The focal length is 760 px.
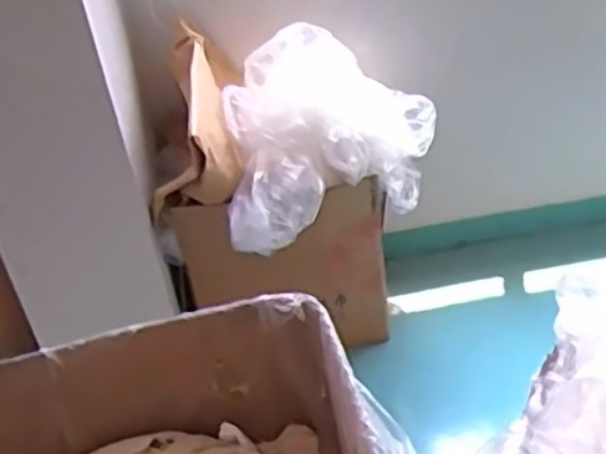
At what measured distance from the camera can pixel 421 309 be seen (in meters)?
2.255

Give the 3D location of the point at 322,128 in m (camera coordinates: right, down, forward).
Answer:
(0.048, -0.225, 1.747)

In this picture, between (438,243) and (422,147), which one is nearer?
(422,147)

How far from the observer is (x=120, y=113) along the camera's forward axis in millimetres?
1668

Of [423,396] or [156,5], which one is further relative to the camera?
[423,396]

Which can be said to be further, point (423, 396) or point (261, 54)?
point (423, 396)

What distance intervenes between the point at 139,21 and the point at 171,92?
8.37 inches

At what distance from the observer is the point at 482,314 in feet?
7.520

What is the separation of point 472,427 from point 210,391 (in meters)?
1.491

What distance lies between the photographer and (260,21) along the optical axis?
2034 mm

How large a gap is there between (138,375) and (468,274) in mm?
1524

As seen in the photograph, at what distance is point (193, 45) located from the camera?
1.809 m

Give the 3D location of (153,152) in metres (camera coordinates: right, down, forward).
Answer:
(-0.375, -0.190, 1.986)

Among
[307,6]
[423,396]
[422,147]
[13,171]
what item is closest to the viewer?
[13,171]

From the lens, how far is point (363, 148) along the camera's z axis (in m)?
1.754

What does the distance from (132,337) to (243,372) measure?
0.174 meters

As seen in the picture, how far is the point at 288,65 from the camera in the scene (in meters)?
1.886

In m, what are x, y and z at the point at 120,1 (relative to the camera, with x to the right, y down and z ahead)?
(-0.421, -0.524, 1.816)

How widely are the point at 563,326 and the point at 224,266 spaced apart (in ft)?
3.054

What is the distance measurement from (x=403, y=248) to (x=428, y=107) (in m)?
0.790

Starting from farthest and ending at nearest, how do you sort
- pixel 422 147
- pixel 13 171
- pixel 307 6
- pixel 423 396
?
pixel 423 396 > pixel 307 6 > pixel 422 147 > pixel 13 171

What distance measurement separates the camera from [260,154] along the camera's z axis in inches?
68.71

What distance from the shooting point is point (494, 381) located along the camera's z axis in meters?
2.397
